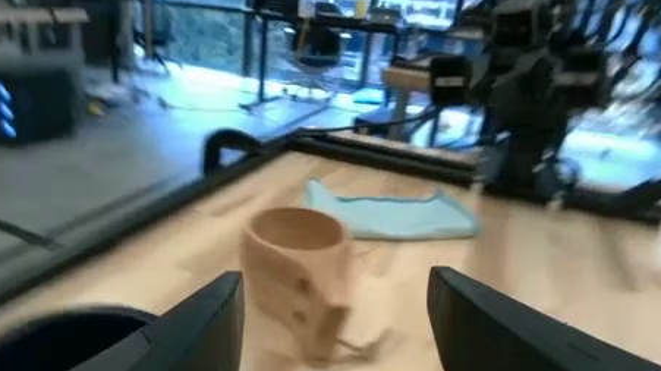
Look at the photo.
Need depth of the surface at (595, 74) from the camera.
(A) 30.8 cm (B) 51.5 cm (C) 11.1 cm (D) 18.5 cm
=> B
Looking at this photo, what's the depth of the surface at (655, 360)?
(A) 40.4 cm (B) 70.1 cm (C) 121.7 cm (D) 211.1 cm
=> A
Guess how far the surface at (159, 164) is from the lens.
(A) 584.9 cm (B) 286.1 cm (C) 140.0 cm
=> B
